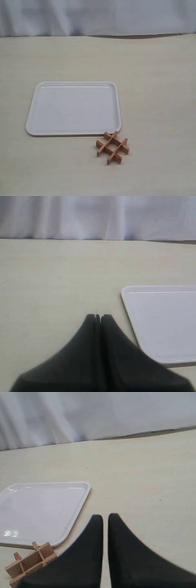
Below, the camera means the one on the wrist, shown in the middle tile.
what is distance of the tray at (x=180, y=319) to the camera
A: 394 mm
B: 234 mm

A: 394 mm

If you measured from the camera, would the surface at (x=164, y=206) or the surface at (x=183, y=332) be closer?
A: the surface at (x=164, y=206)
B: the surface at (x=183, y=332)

B: the surface at (x=183, y=332)

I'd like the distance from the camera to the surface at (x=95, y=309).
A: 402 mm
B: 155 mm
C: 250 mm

A: 402 mm

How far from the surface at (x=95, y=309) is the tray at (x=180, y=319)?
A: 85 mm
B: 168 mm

B: 168 mm

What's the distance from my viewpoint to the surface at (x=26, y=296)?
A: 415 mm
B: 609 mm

A: 415 mm

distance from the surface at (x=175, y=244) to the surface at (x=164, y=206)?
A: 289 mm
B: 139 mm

B: 139 mm

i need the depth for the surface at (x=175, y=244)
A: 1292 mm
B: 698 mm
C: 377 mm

B: 698 mm

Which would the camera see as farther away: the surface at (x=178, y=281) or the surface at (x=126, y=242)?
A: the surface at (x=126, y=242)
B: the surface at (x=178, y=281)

A: the surface at (x=126, y=242)

